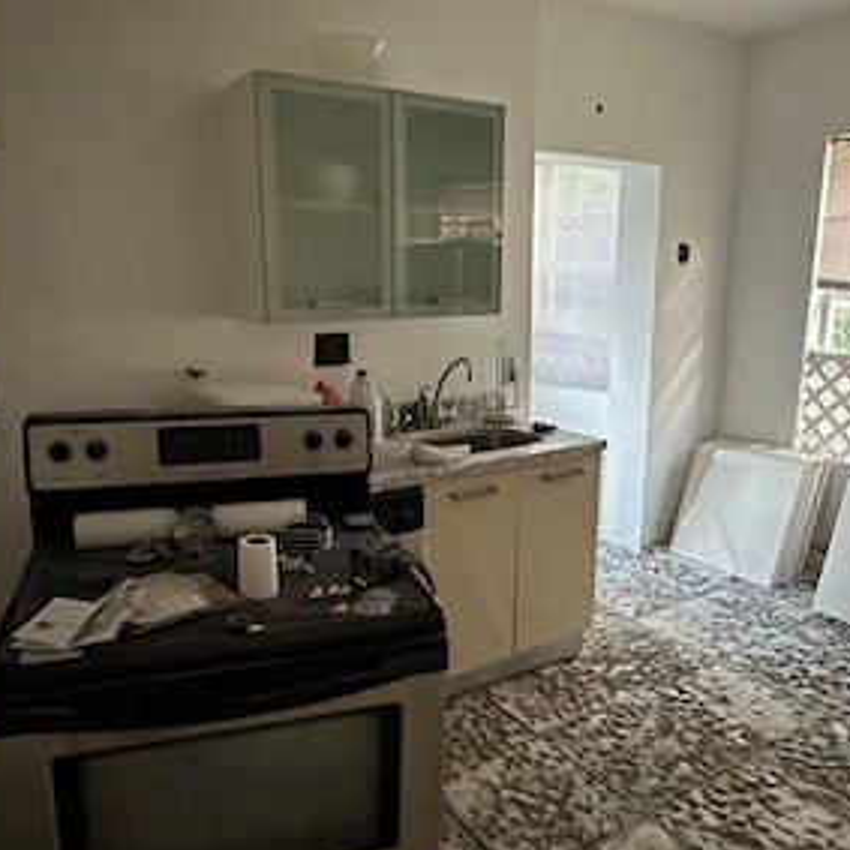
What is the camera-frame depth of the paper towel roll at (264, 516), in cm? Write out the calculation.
Opposite edges: (212, 522), (308, 513)
True size parallel to the image plane ≈ 21.5 cm
Size in pixels = sqrt((308 - 212)^2 + (522 - 513)^2) = 96 px
Focal length ≈ 740 px
Depth = focal length * true size / size in pixels = 740 * 21.5 / 96 = 165.7 cm
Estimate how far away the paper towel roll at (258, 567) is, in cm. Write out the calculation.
Opposite edges: (258, 533), (258, 600)
True size parallel to the image plane ≈ 12.2 cm
Size in pixels = 600 - 533 = 67 px
Depth = focal length * true size / size in pixels = 740 * 12.2 / 67 = 134.7 cm
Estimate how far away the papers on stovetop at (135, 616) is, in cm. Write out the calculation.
Opposite edges: (7, 649), (215, 579)
True size parallel to the image plane ≈ 36.9 cm
Size in pixels = sqrt((215 - 7)^2 + (649 - 579)^2) = 219 px
Depth = focal length * true size / size in pixels = 740 * 36.9 / 219 = 124.7 cm
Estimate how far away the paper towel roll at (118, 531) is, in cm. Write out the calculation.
Opposite edges: (72, 532), (176, 524)
True size parallel to the image plane ≈ 22.1 cm
Size in pixels = sqrt((176 - 72)^2 + (532 - 524)^2) = 104 px
Depth = focal length * true size / size in pixels = 740 * 22.1 / 104 = 157.3 cm
